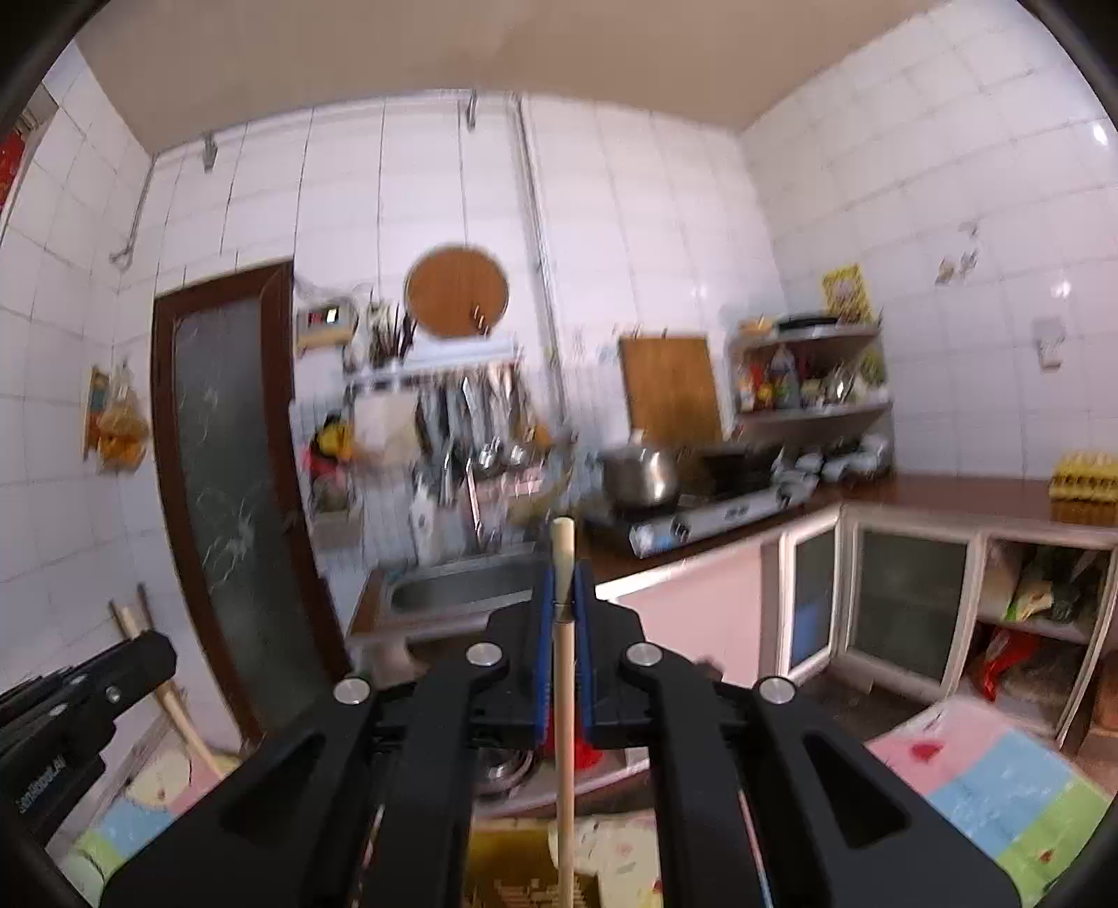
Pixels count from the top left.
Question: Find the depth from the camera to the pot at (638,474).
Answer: 48.1 in

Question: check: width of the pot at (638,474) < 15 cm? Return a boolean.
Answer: false

